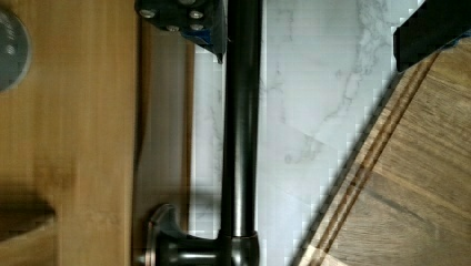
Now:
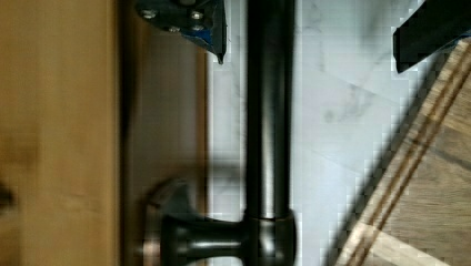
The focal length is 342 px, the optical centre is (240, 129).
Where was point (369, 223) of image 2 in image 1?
[318, 246]
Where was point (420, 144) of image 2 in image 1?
[356, 185]
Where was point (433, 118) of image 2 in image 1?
[366, 165]
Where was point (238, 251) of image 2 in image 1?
[214, 261]
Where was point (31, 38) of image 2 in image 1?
[79, 97]
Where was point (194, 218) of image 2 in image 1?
[181, 236]
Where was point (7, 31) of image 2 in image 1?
[60, 91]
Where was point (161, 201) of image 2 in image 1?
[157, 219]
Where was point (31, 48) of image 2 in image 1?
[78, 104]
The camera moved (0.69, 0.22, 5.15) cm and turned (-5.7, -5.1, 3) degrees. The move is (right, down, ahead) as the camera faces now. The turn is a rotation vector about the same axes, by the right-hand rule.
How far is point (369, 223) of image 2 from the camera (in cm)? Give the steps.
Match in image 1: (318, 246)
Lens distortion: small
With the camera's turn undone = (318, 246) rotated by (5.7, 5.1, -3) degrees = (353, 207)
Shift in x = 353 − 369 = -16 px
Pixels from centre = 353 − 240 = 113 px
Depth = (focal length × move right − pixels from centre × move ahead) / shift = (342 × 0.69 − 113 × 5.15) / (-16) = (235.98 − 581.95) / (-16) = -345.97 / (-16) = 21.6 cm
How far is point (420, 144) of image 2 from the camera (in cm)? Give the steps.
Match in image 1: (356, 185)
Lens distortion: small
With the camera's turn undone = (356, 185) rotated by (5.7, 5.1, -3) degrees = (392, 145)
Shift in x = 392 − 420 = -28 px
Pixels from centre = 392 − 240 = 152 px
Depth = (focal length × move right − pixels from centre × move ahead) / shift = (342 × 0.69 − 152 × 5.15) / (-28) = (235.98 − 782.8) / (-28) = -546.82 / (-28) = 19.5 cm
